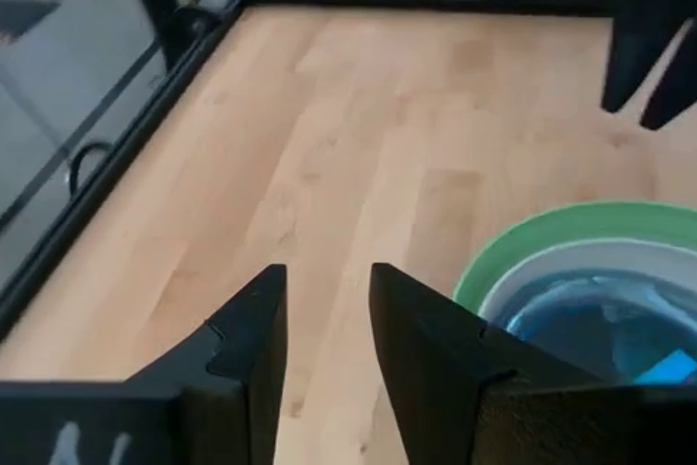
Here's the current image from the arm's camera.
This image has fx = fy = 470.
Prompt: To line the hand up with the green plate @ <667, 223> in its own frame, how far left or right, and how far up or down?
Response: Right: 25.9 cm, then down: 6.2 cm.

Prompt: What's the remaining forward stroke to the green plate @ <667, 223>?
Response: 20.5 cm.

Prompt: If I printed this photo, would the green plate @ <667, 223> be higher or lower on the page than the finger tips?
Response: Higher.

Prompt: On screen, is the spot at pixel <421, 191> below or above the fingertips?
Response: Above.

